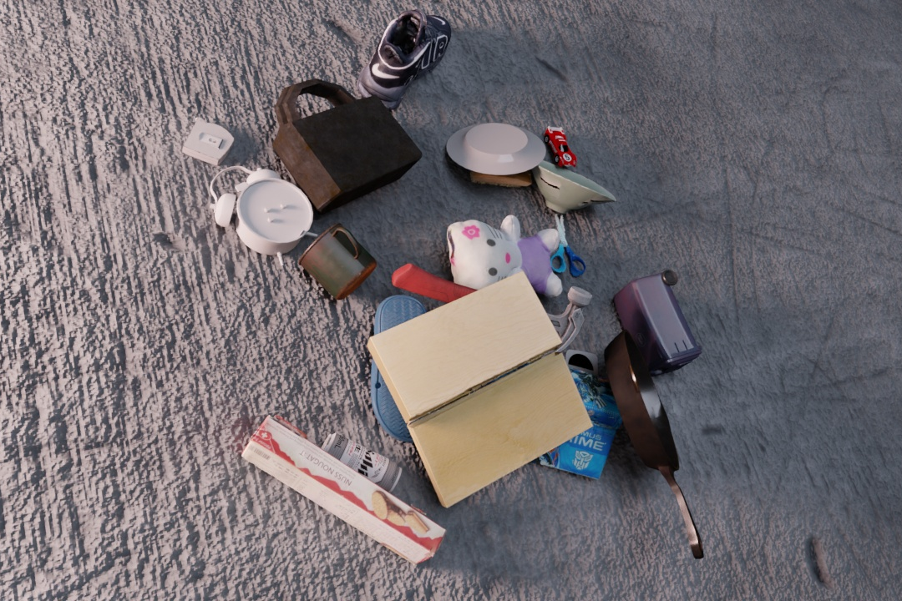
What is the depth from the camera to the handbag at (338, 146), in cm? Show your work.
Opposite edges: (299, 83), (376, 190)
Actual size across the line of sight ≈ 20.3 cm
Apparent size = √((376 − 299)² + (190 − 83)²) = 132 px
Focal length ≈ 770 px
Distance = focal length × actual size ÷ apparent size = 770 × 20.3 ÷ 132 = 118.4 cm
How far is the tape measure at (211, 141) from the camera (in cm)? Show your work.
Opposite edges: (189, 134), (228, 151)
Actual size across the line of sight ≈ 6.3 cm
Apparent size = √((228 − 189)² + (151 − 134)²) = 43 px
Distance = focal length × actual size ÷ apparent size = 770 × 6.3 ÷ 43 = 112.8 cm
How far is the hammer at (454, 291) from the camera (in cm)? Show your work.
Opposite edges: (405, 264), (578, 333)
Actual size across the line of sight ≈ 28.4 cm
Apparent size = √((578 − 405)² + (333 − 264)²) = 186 px
Distance = focal length × actual size ÷ apparent size = 770 × 28.4 ÷ 186 = 117.6 cm
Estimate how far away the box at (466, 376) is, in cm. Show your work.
Opposite edges: (440, 305), (517, 470)
Actual size across the line of sight ≈ 25.5 cm
Apparent size = √((517 − 440)² + (470 − 305)²) = 182 px
Distance = focal length × actual size ÷ apparent size = 770 × 25.5 ÷ 182 = 107.9 cm
